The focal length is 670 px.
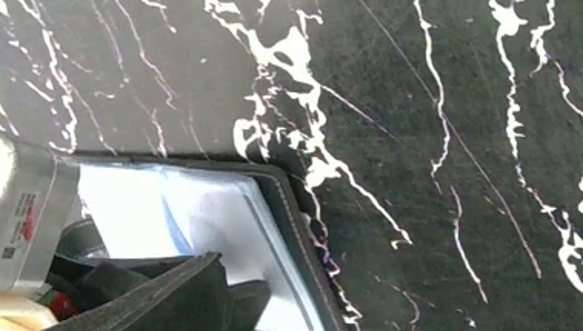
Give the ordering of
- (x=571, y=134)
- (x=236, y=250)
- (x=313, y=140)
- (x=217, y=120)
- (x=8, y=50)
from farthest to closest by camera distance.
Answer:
(x=8, y=50)
(x=236, y=250)
(x=217, y=120)
(x=313, y=140)
(x=571, y=134)

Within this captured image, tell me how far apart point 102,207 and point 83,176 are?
1.9 cm

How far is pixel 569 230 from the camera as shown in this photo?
0.220m

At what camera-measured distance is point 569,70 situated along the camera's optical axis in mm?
193

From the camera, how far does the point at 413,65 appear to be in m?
0.227

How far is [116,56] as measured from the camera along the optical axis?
0.324 meters

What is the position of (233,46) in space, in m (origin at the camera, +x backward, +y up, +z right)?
(-0.276, 0.047, -0.022)

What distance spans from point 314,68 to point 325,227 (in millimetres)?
76

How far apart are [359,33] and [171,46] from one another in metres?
0.096

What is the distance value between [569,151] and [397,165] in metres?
0.069

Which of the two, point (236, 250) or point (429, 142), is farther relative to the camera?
point (236, 250)

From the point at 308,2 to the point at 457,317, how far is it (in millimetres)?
142

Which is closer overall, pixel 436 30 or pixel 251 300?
pixel 436 30

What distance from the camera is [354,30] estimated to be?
236 mm

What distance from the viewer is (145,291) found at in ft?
0.399

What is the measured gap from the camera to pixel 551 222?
22.4 centimetres

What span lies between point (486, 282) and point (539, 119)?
3.08 inches

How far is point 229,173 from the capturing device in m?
0.308

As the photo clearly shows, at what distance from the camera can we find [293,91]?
26.8cm

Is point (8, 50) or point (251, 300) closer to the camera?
point (251, 300)

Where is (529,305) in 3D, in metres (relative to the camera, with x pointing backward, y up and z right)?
(-0.248, -0.055, 0.093)

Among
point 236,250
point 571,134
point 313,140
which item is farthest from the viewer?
point 236,250

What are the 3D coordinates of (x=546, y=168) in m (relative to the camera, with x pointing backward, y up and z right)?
(-0.214, -0.001, 0.086)
